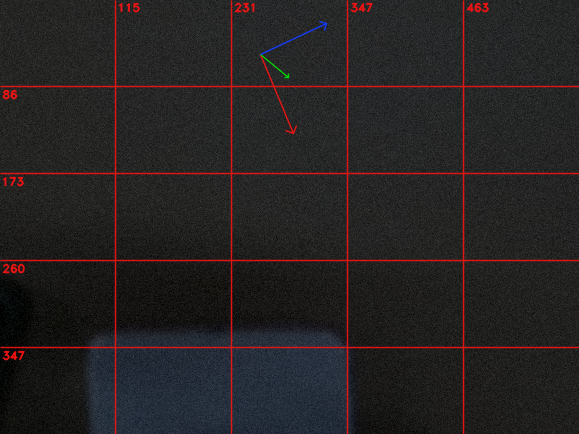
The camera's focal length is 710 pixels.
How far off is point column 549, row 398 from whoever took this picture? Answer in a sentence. From the viewpoint of this photo, point column 549, row 398 is 8.8 inches away.
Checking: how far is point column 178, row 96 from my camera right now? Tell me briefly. The camera depth at point column 178, row 96 is 8.2 inches.
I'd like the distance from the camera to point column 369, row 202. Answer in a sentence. From where the picture was taken, point column 369, row 202 is about 8.4 inches away.
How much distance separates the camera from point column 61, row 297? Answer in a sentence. Along the camera's viewing axis, point column 61, row 297 is 8.3 inches out.
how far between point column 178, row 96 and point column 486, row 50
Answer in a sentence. Point column 486, row 50 lies at a distance from point column 178, row 96 of about 3.6 inches.
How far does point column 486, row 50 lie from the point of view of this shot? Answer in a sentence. The distance from the camera to point column 486, row 50 is 8.3 inches.
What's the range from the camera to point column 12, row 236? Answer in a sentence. Along the camera's viewing axis, point column 12, row 236 is 8.2 inches out.
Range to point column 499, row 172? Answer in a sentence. Point column 499, row 172 has a depth from the camera of 8.5 inches.
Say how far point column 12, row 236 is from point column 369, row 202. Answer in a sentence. In the real scene, point column 12, row 236 and point column 369, row 202 are separated by 4.2 inches, point to point.
